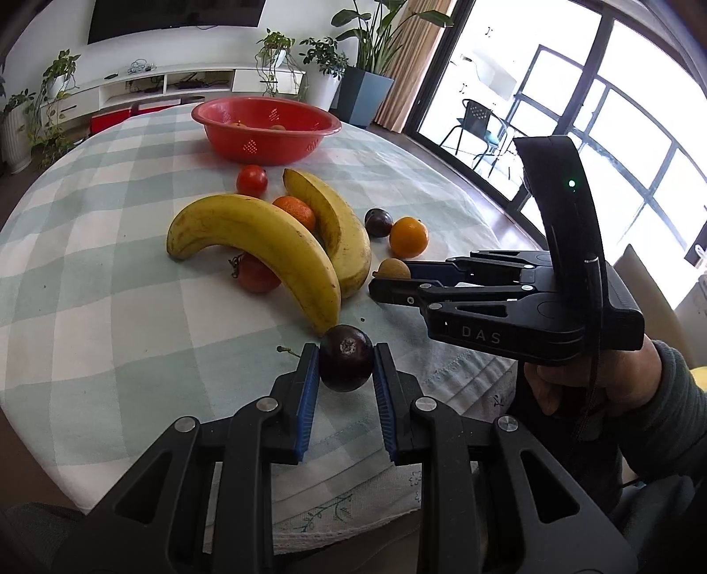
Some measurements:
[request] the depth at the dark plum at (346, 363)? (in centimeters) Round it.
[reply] About 11 centimeters from the camera.
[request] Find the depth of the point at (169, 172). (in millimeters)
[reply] It's 242 millimeters away.
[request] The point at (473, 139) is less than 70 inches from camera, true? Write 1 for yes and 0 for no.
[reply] 0
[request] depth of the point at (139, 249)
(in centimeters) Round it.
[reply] 17 centimeters.
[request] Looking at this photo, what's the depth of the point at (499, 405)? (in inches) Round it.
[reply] 7 inches, roughly.
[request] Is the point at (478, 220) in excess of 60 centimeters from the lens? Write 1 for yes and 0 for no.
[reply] 0
